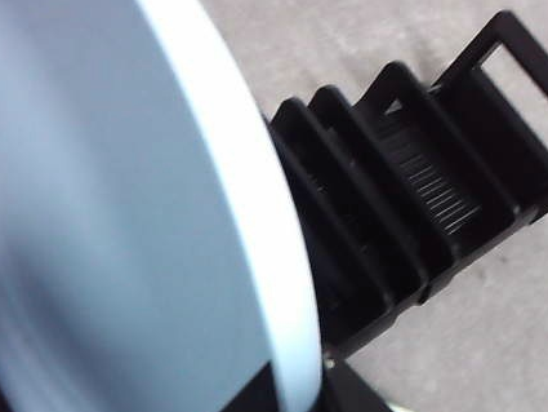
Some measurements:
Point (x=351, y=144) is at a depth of 28.2 cm.
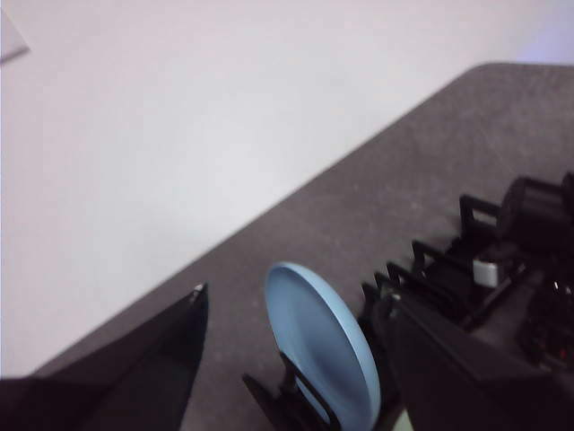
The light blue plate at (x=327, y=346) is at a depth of 46.8 cm.
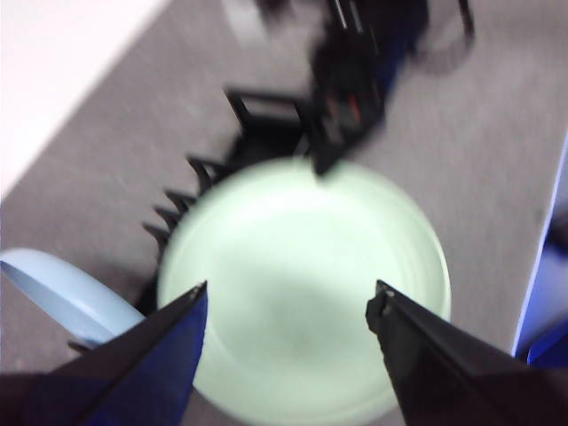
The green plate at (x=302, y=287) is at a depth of 32.6 cm.
